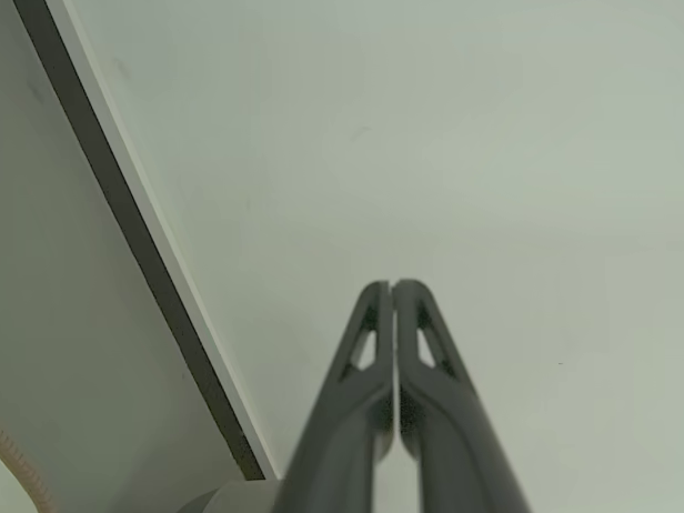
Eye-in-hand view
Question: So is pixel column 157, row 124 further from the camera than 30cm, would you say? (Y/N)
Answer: Y

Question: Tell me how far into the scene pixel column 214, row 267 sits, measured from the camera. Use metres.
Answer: 0.804m

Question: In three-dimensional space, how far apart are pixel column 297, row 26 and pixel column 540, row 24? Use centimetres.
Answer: 26.9cm

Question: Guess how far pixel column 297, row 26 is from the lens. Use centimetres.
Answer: 61.3cm

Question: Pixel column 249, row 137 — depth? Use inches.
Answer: 27.2in

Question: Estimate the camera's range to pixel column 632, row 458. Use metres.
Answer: 0.860m

